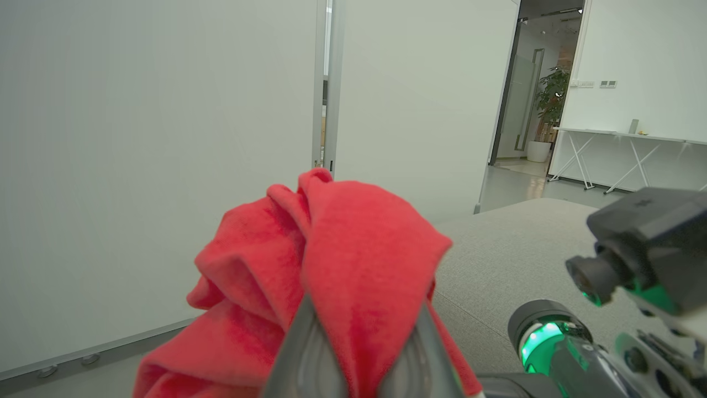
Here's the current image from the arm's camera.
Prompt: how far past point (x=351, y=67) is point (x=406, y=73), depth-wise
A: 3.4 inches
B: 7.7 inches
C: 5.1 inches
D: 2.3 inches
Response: C

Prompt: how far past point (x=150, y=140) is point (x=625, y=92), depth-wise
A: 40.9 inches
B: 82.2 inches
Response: B

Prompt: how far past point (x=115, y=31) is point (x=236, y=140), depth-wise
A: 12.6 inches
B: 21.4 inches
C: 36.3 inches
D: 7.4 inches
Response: D

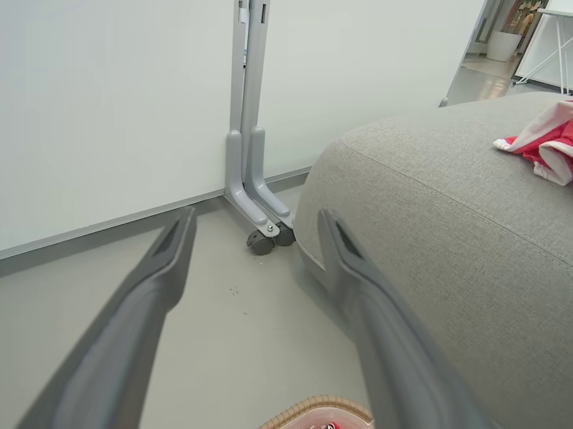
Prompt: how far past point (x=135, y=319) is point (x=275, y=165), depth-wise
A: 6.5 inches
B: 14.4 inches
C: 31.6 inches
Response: C

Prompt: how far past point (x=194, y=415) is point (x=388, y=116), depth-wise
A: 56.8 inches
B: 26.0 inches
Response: B

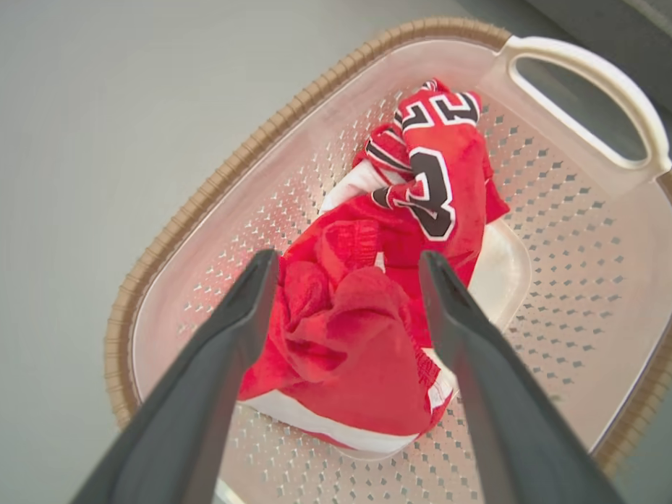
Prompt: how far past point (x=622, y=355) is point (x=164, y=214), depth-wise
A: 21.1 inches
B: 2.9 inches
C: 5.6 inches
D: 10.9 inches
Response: C

